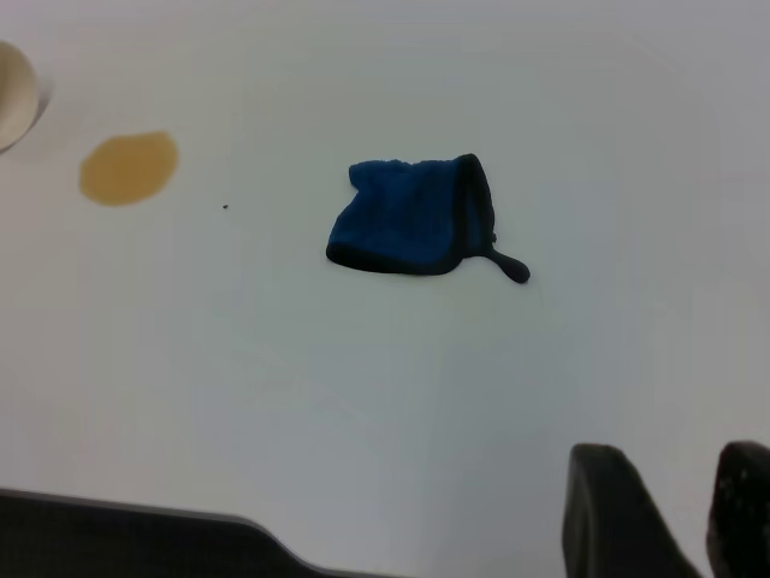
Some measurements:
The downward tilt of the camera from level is 57 degrees.
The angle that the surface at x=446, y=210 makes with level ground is 12 degrees.
